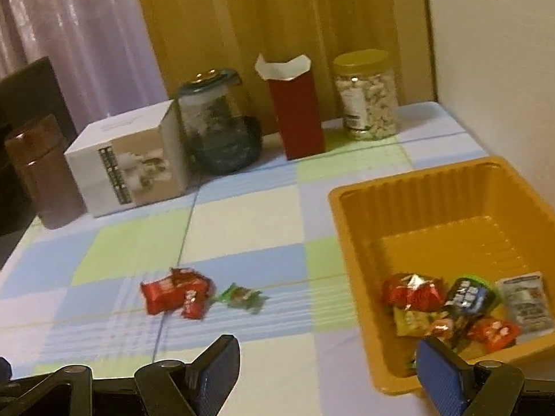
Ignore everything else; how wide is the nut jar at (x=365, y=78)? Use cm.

Approx. 9.1 cm

